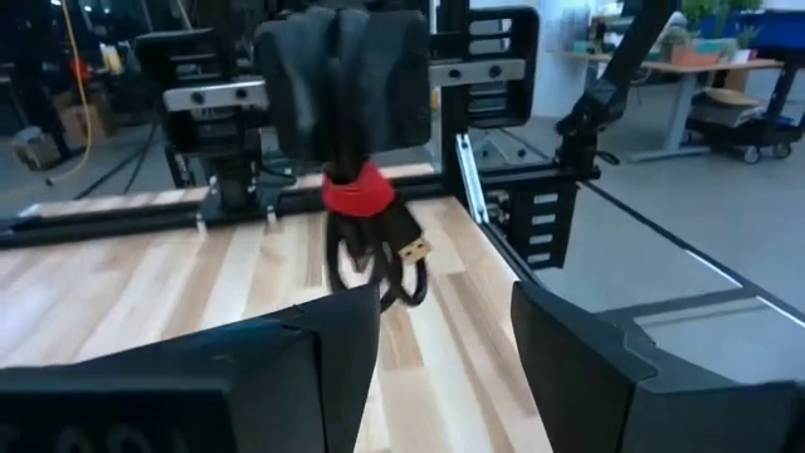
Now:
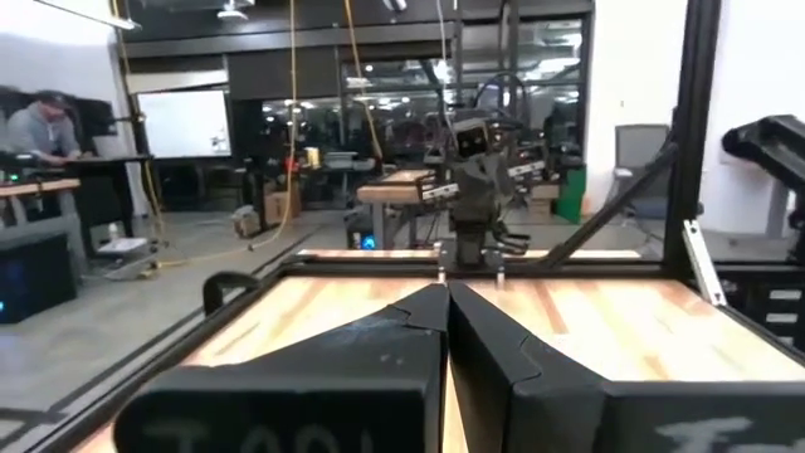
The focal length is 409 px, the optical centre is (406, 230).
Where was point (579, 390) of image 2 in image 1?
on the gripper
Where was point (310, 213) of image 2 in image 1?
[130, 129]
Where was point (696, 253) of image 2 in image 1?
[466, 168]
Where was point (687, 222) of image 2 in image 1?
[459, 136]
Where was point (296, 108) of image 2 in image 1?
out of view
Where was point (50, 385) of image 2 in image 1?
out of view
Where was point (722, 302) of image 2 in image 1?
[485, 218]
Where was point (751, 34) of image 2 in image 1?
out of view
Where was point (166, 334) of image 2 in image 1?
out of view
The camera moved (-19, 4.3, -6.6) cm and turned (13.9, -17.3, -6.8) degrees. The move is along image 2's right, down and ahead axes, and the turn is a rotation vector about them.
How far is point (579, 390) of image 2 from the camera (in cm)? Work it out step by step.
Same point in image 1: it moves with the camera, so can't triangulate
Depth: about 3.9 cm
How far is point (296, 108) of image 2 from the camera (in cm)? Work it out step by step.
Same point in image 1: out of view, so can't triangulate
Depth: about 393.3 cm
